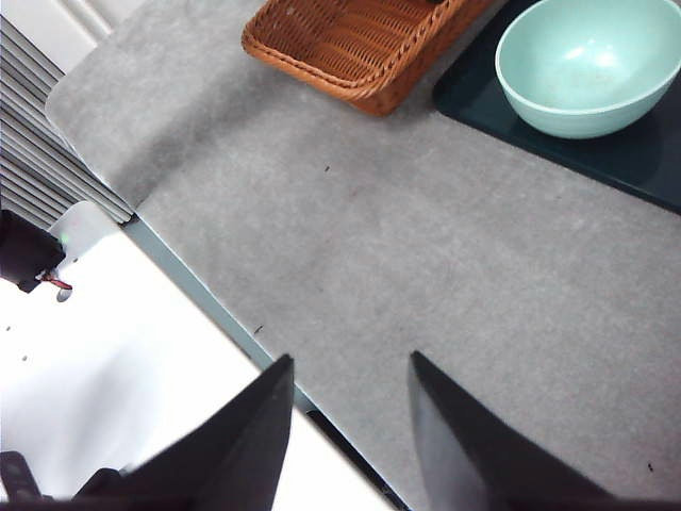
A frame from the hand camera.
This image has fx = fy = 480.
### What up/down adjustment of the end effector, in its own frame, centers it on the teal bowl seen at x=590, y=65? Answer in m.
0.073 m up

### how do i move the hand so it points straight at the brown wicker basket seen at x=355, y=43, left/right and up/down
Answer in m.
0.007 m to the right; 0.095 m up

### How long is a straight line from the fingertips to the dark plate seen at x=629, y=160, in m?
0.305 m

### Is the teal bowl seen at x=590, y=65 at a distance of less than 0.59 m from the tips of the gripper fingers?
yes

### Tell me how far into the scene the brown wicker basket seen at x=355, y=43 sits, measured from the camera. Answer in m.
0.491 m

